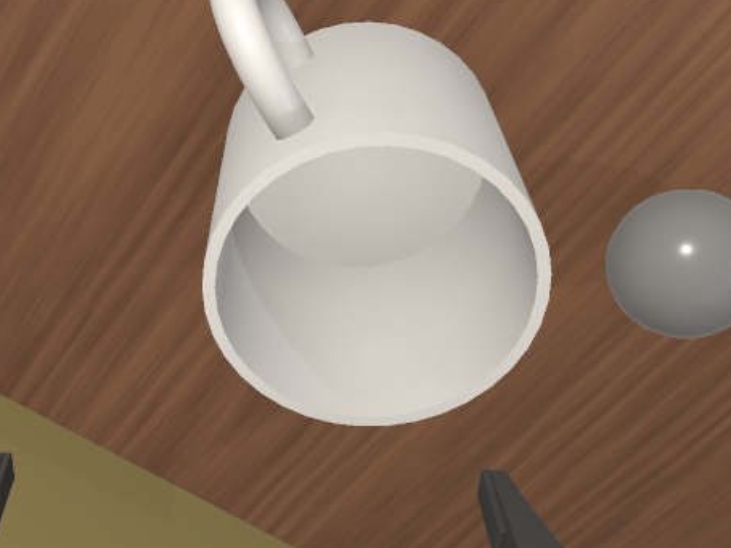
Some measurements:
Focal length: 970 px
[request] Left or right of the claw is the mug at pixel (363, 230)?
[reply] right
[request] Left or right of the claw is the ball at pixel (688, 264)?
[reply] right
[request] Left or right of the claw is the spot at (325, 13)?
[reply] right
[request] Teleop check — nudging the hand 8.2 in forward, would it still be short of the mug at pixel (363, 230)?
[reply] no
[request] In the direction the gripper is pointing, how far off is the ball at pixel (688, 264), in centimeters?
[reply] 9.2 cm
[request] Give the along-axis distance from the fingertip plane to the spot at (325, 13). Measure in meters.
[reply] 0.132 m
